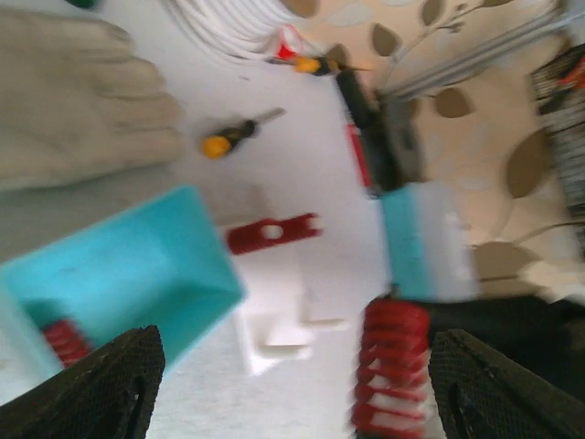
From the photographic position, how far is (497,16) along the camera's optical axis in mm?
699

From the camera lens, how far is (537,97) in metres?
0.70

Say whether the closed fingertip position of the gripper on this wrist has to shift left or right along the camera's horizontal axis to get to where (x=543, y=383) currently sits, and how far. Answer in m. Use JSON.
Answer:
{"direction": "right", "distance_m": 0.043}

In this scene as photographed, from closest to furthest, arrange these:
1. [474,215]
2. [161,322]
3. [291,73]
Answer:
1. [161,322]
2. [291,73]
3. [474,215]

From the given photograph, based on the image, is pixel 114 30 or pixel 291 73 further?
pixel 291 73

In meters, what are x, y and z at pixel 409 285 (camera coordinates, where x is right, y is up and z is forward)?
(0.214, -0.120, 0.689)

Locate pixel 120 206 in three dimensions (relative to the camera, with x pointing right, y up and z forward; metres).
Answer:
(-0.156, 0.015, 0.310)

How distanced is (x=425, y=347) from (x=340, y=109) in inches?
24.11

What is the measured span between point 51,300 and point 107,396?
0.23 meters

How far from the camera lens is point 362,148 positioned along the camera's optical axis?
723mm

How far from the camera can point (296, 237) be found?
1.382 feet

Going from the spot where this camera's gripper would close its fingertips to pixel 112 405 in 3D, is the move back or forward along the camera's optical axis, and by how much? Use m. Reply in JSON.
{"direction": "back", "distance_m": 0.022}

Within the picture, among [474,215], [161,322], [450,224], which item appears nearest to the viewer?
[161,322]

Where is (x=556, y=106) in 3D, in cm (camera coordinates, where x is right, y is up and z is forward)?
(48.9, 22.2, 66.7)

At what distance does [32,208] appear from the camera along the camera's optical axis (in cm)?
25.7

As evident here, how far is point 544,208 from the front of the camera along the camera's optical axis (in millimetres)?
704

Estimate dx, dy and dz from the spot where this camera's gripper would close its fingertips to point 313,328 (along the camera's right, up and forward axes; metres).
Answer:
(0.017, -0.094, 0.338)

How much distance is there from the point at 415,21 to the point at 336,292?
54.6 cm

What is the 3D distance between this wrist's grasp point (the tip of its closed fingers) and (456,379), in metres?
0.04

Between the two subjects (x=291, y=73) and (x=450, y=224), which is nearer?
(x=291, y=73)

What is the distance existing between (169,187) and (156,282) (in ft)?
0.32

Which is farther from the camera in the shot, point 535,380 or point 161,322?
point 161,322

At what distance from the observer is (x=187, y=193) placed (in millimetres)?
286

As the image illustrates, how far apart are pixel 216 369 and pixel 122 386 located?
11.78 inches

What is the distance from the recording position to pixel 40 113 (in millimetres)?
255

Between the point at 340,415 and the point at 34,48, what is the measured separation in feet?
1.71

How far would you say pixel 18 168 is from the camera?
0.778 ft
